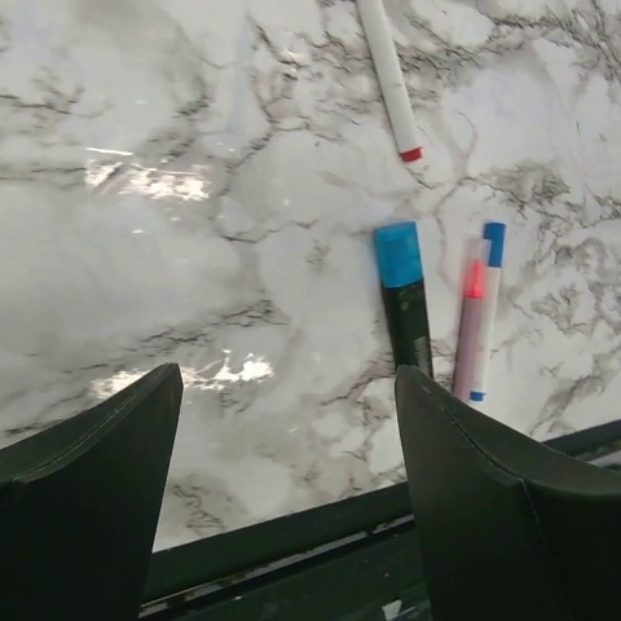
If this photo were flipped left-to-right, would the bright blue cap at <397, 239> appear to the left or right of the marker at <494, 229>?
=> Right.
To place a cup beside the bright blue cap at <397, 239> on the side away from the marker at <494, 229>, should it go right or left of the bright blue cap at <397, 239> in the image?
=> Left.
